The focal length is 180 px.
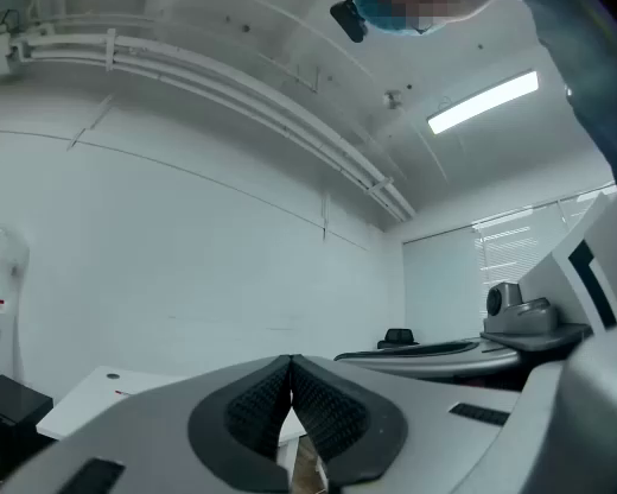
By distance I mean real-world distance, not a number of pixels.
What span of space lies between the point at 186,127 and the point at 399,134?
2623 millimetres

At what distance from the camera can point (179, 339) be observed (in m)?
0.88

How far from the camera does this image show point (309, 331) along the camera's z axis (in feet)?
5.00

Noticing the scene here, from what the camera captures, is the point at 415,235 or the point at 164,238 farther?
the point at 415,235

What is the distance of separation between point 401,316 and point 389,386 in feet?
8.83

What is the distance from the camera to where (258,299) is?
1.31 m

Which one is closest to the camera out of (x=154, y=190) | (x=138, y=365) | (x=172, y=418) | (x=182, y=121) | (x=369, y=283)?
(x=172, y=418)

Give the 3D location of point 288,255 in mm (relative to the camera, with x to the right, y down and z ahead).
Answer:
(-175, 79, 1602)

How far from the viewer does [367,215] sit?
8.874ft

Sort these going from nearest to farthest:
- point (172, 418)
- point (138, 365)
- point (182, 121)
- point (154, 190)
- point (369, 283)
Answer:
1. point (172, 418)
2. point (138, 365)
3. point (154, 190)
4. point (182, 121)
5. point (369, 283)

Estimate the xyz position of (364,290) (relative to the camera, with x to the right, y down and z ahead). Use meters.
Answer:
(0.723, 0.540, 2.202)

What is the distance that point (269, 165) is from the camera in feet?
5.73

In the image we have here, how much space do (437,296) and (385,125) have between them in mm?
2367

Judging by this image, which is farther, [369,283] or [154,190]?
[369,283]

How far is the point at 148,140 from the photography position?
40.43 inches

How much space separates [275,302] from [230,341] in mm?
473

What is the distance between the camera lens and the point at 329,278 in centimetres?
185.3

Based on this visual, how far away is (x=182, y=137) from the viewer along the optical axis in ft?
4.00

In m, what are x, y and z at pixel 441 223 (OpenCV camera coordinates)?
(1.850, -0.353, 2.233)

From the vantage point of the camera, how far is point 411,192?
2716 mm

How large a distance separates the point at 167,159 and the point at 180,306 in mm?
1140

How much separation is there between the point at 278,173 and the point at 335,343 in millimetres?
1848
